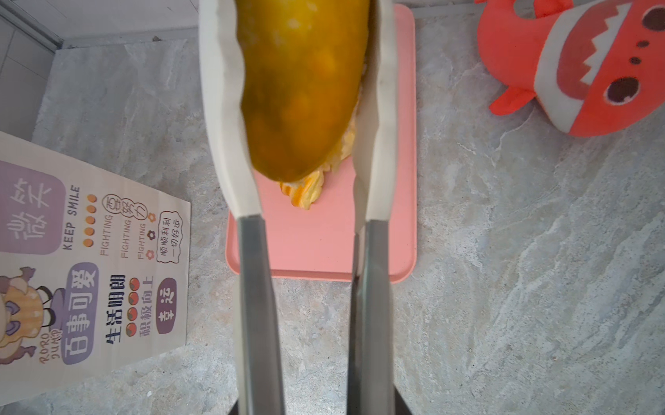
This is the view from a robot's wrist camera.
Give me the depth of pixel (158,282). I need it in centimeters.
~33.9 cm
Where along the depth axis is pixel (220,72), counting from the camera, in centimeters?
~7.1 cm
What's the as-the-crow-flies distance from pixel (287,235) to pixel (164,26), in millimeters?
~490 mm
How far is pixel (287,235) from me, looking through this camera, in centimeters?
~37.7 cm
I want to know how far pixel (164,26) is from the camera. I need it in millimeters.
~543 mm
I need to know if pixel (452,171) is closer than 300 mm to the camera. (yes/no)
no
